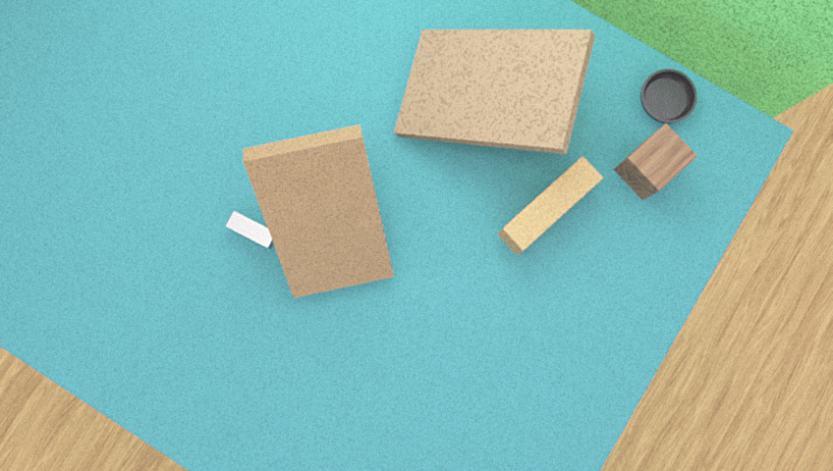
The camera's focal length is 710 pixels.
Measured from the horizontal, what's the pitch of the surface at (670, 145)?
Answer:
0 degrees
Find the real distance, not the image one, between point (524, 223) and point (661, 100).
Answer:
26.4 cm
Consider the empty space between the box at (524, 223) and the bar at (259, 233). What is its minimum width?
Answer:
28.3 cm
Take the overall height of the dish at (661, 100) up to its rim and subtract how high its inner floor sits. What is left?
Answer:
1.3 cm
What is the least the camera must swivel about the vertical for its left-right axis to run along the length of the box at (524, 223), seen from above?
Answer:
42 degrees
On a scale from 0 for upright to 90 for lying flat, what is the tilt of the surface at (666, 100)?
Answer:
90 degrees
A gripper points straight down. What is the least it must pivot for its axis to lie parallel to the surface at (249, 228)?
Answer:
90 degrees
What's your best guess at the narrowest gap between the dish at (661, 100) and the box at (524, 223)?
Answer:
11.7 cm
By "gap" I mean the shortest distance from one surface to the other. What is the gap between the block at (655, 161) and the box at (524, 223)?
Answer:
3.6 cm
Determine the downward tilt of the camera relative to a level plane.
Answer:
83 degrees
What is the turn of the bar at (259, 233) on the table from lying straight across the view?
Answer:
27 degrees
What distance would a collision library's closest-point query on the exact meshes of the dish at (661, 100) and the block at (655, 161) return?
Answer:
2.0 cm
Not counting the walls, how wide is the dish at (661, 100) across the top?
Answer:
6.6 cm
